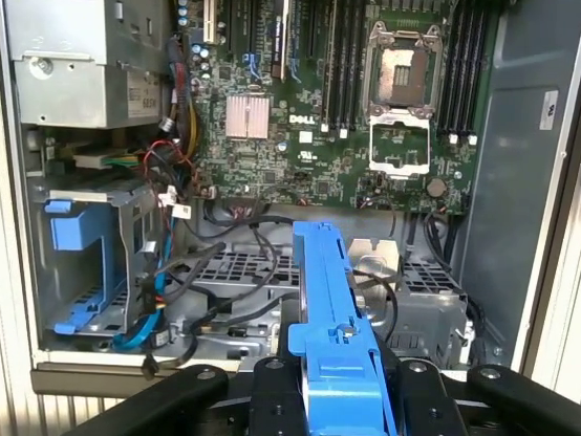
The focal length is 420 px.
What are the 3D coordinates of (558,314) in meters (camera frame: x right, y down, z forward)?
(0.350, 0.127, 0.536)

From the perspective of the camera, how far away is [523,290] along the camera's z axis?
34.2 centimetres

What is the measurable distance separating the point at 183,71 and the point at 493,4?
31.5cm

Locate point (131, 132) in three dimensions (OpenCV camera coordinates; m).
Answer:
(-0.167, -0.090, 0.434)

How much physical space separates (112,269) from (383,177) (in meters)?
0.295

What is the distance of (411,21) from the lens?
1.366 ft

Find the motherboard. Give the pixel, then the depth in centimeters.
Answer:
(379, 91), 43.3 centimeters

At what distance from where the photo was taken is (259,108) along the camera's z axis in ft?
1.425

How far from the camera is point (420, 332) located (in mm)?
418

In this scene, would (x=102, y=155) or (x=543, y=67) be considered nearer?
(x=543, y=67)

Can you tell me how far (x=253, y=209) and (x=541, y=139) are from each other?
0.942ft

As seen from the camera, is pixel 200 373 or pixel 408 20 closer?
pixel 200 373

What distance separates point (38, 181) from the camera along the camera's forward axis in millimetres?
330

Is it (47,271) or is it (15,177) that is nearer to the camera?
(15,177)

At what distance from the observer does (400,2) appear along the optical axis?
0.407 m

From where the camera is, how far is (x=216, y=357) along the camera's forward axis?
1.198 feet

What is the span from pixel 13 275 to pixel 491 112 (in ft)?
1.542

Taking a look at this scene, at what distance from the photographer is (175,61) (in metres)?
0.362
